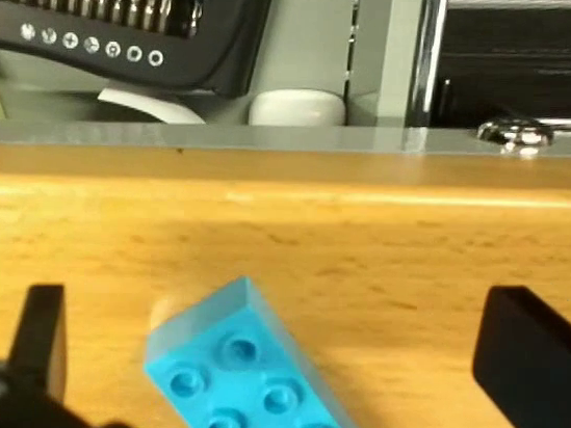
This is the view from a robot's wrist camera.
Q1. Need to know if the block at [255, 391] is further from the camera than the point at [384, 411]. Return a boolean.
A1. False

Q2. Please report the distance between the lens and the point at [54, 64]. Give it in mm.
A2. 320 mm.

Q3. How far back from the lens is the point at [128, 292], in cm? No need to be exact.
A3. 21 cm.

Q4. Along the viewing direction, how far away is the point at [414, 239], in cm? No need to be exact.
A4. 21 cm.

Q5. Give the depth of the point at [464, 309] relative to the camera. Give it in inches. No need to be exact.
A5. 9 in.

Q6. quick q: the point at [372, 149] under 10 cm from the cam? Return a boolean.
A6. False

